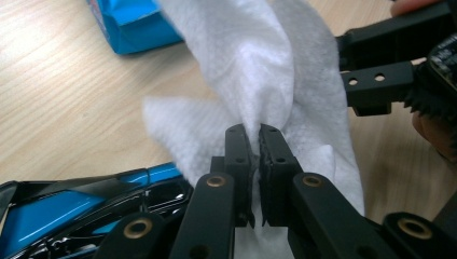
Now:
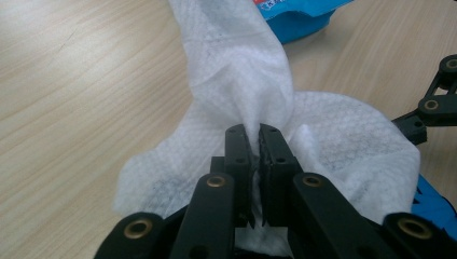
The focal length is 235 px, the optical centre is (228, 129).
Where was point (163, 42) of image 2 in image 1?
[65, 39]
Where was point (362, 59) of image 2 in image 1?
hidden
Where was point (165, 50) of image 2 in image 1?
[67, 47]
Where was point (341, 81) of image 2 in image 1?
hidden
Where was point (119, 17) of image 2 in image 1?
[16, 12]
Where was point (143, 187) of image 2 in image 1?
hidden
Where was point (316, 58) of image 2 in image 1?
hidden
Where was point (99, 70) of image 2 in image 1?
out of view
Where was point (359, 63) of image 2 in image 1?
hidden
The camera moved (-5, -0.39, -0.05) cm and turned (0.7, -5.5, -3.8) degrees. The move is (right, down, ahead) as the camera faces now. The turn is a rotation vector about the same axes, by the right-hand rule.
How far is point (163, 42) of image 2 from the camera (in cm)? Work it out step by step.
In image 1: (65, 39)
Lens distortion: small
With the camera's turn undone = (65, 39) rotated by (-0.7, 5.5, 3.8) degrees = (103, 38)
Disparity in x = 103 - 163 = -60 px
Pixels from centre = 103 - 228 = -125 px
Depth = (focal length × move right - pixels from centre × move ahead) / disparity = (235 × (-5) - (-125) × (-0.05)) / (-60) = (-1175 - 6.25) / (-60) = -1181.25 / (-60) = 19.7 cm
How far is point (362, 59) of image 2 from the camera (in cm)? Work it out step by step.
In image 1: hidden, so can't triangulate
Depth ≈ 19.7 cm
